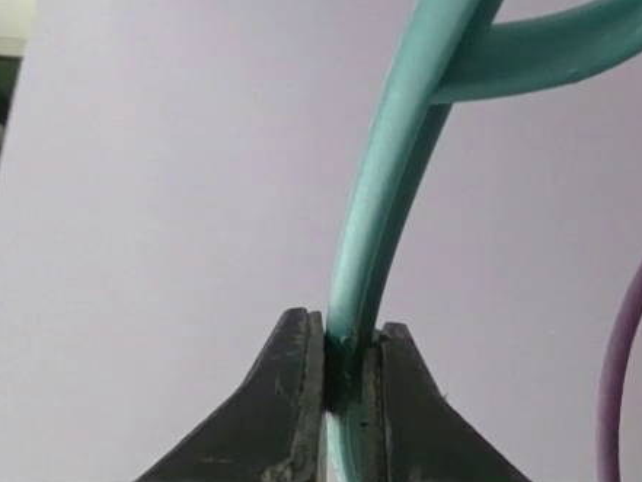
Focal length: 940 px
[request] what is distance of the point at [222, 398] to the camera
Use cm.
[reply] 95.9 centimetres
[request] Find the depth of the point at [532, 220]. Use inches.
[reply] 37.0 inches
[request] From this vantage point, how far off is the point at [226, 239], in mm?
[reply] 972 millimetres
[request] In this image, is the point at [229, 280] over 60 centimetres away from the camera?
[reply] yes
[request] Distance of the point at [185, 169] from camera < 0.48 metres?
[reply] no
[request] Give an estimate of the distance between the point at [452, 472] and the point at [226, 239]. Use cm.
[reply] 89.5 centimetres
